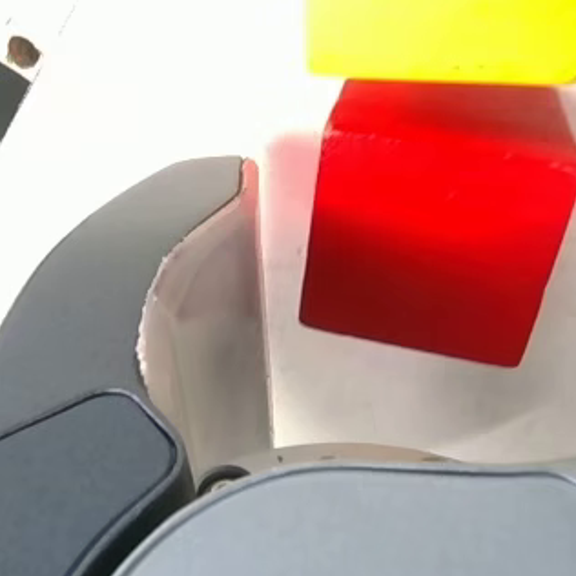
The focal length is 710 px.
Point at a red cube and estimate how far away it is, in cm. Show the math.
Location: (447, 185)
Endpoints: (316, 192), (564, 233)
Size in pixels = √((564 − 316)² + (233 − 192)²) = 251 px
Actual size ≈ 3.9 cm
Distance from the camera = focal length × actual size ÷ size in pixels = 710 × 3.9 ÷ 251 = 11.0 cm
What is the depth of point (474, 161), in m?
0.107
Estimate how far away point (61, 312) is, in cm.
8.3
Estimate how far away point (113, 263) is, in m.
0.089
